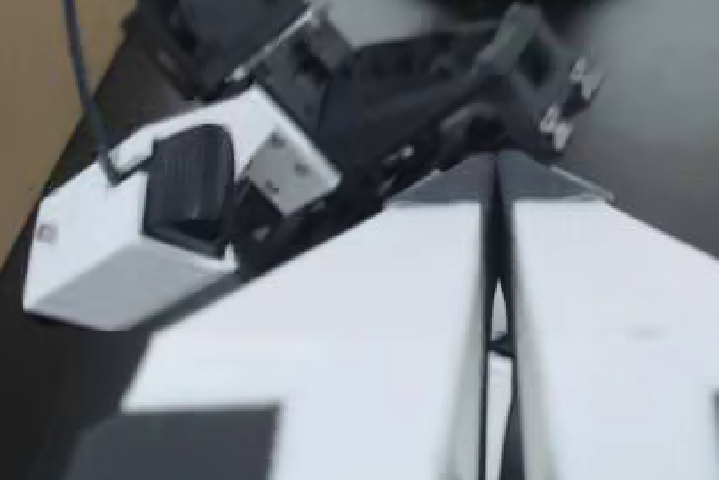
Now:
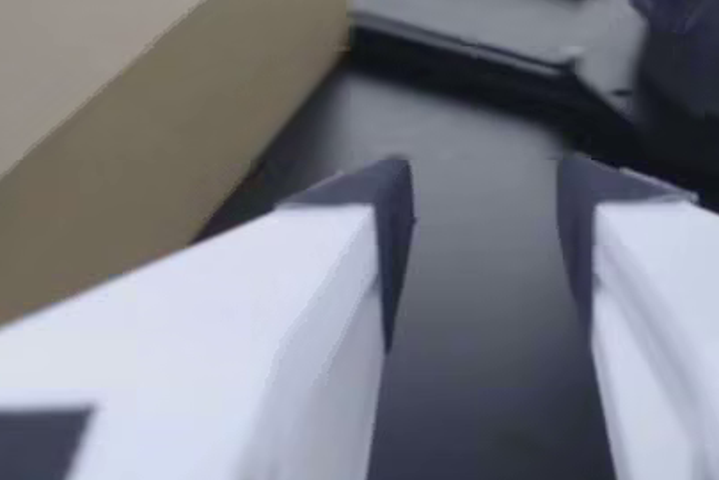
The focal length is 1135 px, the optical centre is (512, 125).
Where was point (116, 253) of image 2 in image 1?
[38, 105]
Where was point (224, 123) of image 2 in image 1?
out of view
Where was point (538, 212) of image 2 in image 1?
[372, 19]
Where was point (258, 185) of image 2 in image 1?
[136, 52]
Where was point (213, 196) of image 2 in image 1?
[102, 63]
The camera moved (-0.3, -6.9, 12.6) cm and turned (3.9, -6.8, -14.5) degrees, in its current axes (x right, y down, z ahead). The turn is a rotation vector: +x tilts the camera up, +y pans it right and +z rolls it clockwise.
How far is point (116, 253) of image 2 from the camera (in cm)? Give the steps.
In image 1: (38, 105)
Lens distortion: small
With the camera's turn undone = (38, 105) rotated by (-3.9, 6.8, 14.5) degrees = (198, 84)
Disparity in y = 84 - 253 = -169 px
Pixels from centre = 84 - 125 = -41 px
Depth = (focal length * move down - pixels from centre * move ahead) / disparity = (1135 * (-6.9) - (-41) * 12.6) / (-169) = (-7831.5 - (-516.6)) / (-169) = -7314.9 / (-169) = 43.3 cm
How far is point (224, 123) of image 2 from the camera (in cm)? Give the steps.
In image 1: out of view, so can't triangulate
Depth: about 50.1 cm
